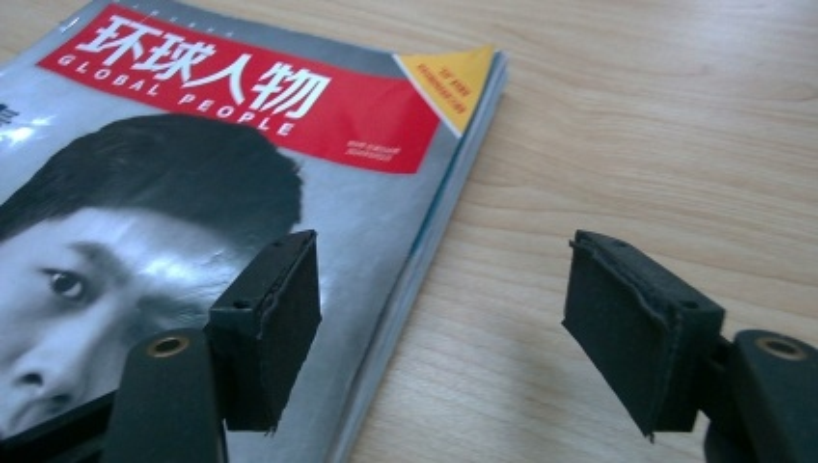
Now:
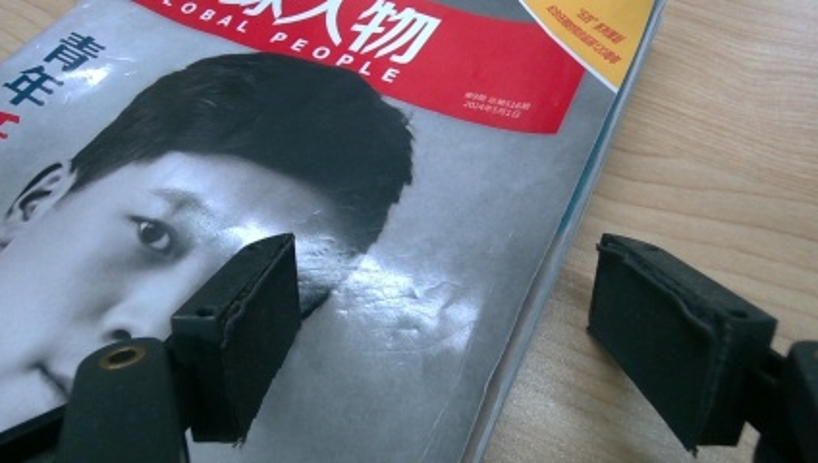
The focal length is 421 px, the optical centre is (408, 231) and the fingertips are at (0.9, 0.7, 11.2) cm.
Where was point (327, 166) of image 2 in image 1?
[229, 212]
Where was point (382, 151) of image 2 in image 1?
[277, 196]
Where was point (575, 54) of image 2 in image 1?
[436, 106]
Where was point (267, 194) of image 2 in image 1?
[174, 240]
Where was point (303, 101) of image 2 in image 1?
[209, 155]
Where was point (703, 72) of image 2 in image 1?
[545, 114]
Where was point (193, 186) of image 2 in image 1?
[105, 237]
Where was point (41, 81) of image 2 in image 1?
out of view
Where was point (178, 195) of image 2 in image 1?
[90, 247]
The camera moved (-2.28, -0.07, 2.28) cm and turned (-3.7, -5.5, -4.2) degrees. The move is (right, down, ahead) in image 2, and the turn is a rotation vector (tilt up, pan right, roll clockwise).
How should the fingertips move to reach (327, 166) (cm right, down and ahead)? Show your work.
Match in image 1: (229, 212)
Lens distortion: small
Corrected for the turn = (229, 212) rotated by (3.7, 5.5, 4.2) degrees = (277, 175)
Disparity in x = 277 − 327 = -50 px
Pixels from centre = 277 − 408 = -131 px
Depth = (focal length × move right − pixels from centre × move ahead) / disparity = (421 × (-2.28) − (-131) × 2.28) / (-50) = (-959.88 − (-298.68)) / (-50) = -661.2 / (-50) = 13.2 cm
Right of the camera = (x − centre x) × depth / focal length = (327 − 408) × 13.2 / 421 = -2.5 cm
Down from the camera = (y − centre y) × depth / focal length = (166 − 231) × 13.2 / 421 = -2.0 cm
Offset = (right, down, depth) − fingertips = (-2.5, -2.0, 13.2) − (0.9, 0.7, 11.2) = (-3.4, -2.7, 2.0) cm
Between the fingers? no
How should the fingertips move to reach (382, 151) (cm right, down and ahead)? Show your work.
Match in image 1: (277, 196)
Lens distortion: small
Corrected for the turn = (277, 196) rotated by (3.7, 5.5, 4.2) degrees = (323, 162)
Disparity in x = 323 − 382 = -59 px
Pixels from centre = 323 − 408 = -85 px
Depth = (focal length × move right − pixels from centre × move ahead) / disparity = (421 × (-2.28) − (-85) × 2.28) / (-59) = (-959.88 − (-193.8)) / (-59) = -766.08 / (-59) = 13.0 cm
Right of the camera = (x − centre x) × depth / focal length = (382 − 408) × 13.0 / 421 = -0.8 cm
Down from the camera = (y − centre y) × depth / focal length = (151 − 231) × 13.0 / 421 = -2.5 cm
Offset = (right, down, depth) − fingertips = (-0.8, -2.5, 13.0) − (0.9, 0.7, 11.2) = (-1.7, -3.2, 1.8) cm
Between the fingers? no
